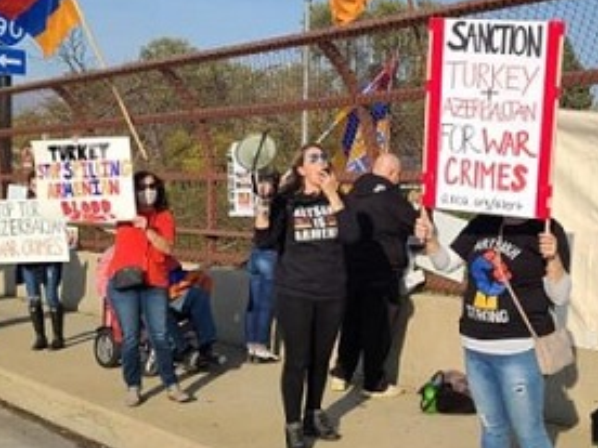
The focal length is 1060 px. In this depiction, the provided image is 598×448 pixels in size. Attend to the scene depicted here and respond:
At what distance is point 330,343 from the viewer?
20.2 ft

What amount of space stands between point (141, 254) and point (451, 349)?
7.49ft

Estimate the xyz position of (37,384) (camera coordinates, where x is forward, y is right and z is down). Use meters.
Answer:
(8.25, -1.98, 1.23)

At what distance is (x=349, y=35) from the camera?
26.0 ft

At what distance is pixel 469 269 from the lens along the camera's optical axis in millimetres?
4649

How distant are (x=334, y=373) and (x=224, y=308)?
250 centimetres

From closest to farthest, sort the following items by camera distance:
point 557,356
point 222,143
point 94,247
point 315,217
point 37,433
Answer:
point 557,356 < point 315,217 < point 37,433 < point 222,143 < point 94,247

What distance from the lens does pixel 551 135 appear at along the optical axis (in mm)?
4494

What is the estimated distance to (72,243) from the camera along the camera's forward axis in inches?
425

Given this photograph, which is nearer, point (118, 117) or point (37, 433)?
point (37, 433)

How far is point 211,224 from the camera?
1038 centimetres

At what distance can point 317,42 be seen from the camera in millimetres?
8222

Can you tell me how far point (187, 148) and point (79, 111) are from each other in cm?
216

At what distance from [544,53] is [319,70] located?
13.8 ft

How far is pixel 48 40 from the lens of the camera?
12668mm

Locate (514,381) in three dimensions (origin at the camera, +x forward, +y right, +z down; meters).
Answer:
(4.43, 0.92, 0.67)

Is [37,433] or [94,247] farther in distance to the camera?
[94,247]

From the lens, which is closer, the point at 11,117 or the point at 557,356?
the point at 557,356

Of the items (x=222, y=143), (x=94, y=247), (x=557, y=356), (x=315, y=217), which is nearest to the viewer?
(x=557, y=356)

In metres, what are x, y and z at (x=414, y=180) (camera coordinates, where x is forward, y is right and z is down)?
(7.91, 0.87, -0.33)

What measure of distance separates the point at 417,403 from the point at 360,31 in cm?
274

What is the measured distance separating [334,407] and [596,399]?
188cm

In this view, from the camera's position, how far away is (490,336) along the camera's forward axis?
4.46 metres
